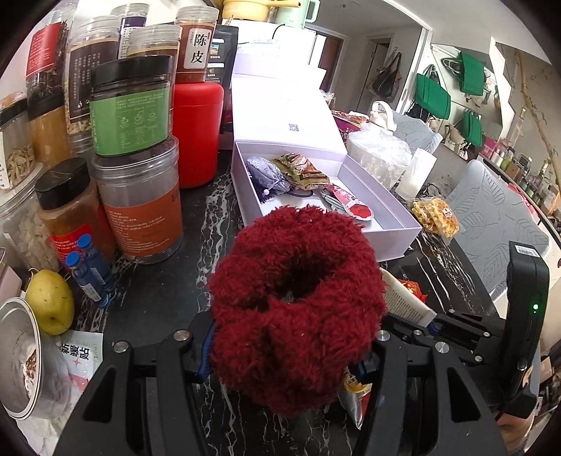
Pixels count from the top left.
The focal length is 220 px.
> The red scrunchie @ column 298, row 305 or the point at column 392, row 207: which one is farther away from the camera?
The point at column 392, row 207.
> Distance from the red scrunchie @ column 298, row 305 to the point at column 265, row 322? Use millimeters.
13 mm.
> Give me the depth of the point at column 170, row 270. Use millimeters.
195 mm.
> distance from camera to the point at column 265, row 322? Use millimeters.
71 mm.
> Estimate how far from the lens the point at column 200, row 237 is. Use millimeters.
236 mm.
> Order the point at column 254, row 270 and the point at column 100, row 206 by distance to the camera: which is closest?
The point at column 254, row 270.
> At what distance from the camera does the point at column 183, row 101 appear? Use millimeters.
203 mm.
